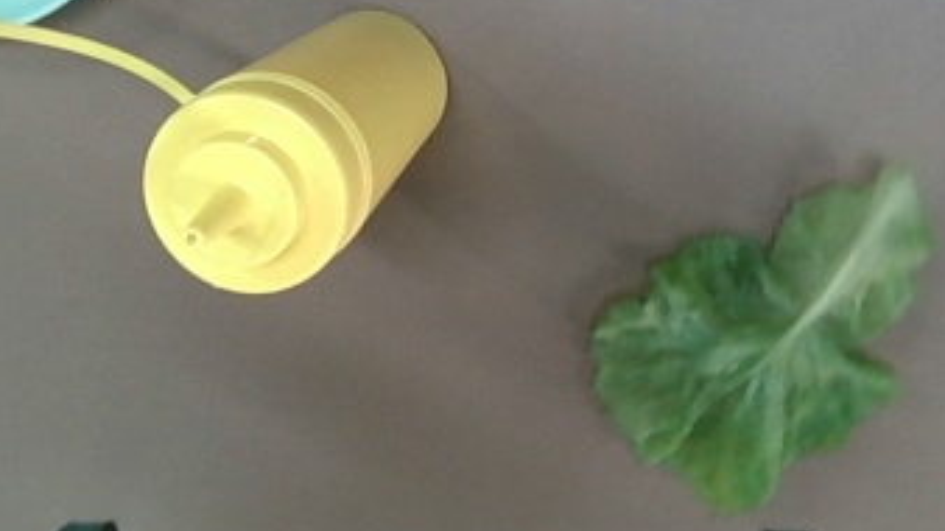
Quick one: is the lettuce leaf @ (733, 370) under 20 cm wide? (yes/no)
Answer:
yes
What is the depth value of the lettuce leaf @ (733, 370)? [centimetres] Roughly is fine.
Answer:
46 cm
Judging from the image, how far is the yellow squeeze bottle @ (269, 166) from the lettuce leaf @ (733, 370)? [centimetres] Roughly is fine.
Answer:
25 cm
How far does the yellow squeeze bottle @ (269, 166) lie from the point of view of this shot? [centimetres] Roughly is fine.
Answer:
30 cm
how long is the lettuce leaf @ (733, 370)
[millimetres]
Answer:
159 mm
